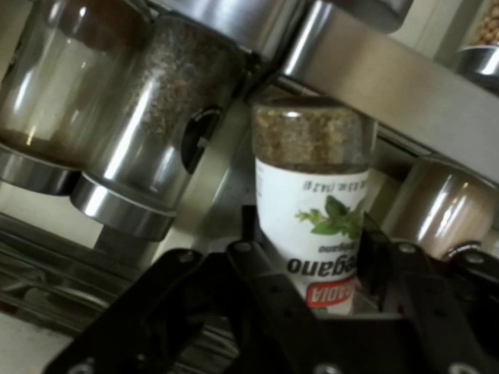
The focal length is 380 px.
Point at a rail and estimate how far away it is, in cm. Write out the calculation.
Pixel: (439, 106)
Opposite edges: (418, 142), (451, 72)
Size in the image = sqrt((451 - 418)**2 + (142 - 72)**2) = 77 px
Actual size ~ 2.4 cm
Distance from the camera = focal length * actual size / size in the image = 380 * 2.4 / 77 = 11.8 cm
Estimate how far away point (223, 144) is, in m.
0.200
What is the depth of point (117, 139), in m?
0.152
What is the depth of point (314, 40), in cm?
11.4
